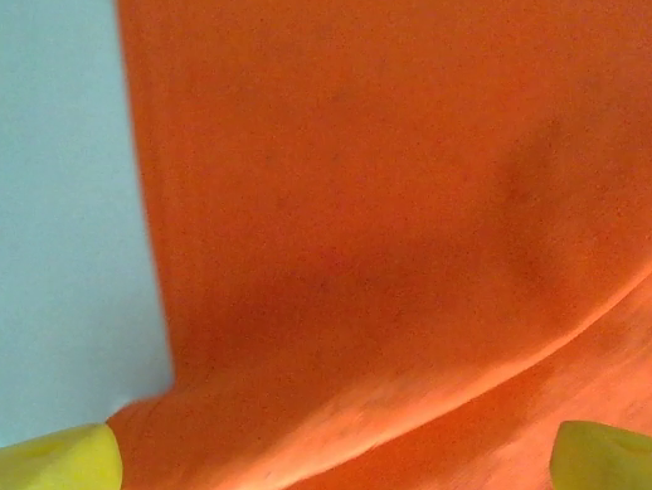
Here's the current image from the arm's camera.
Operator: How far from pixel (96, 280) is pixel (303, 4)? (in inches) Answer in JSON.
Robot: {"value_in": 4.8}
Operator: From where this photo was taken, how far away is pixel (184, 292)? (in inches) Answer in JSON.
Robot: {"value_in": 7.2}
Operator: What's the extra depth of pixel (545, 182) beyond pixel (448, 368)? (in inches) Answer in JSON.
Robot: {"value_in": 1.0}
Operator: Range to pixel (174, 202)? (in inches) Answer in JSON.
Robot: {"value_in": 7.0}
